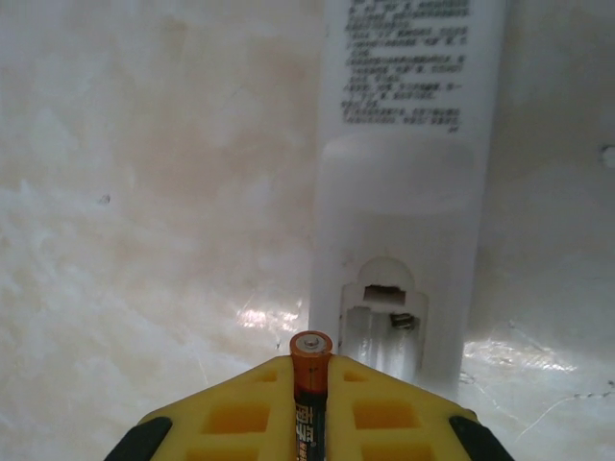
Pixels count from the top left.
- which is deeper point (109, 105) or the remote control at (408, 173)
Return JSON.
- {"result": "point (109, 105)"}
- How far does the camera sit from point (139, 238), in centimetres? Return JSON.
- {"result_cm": 15}
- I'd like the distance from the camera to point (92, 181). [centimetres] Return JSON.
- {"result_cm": 16}
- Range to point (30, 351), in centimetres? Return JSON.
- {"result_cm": 18}
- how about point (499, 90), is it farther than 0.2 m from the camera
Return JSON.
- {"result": false}
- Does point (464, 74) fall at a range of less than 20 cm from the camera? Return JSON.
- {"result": true}
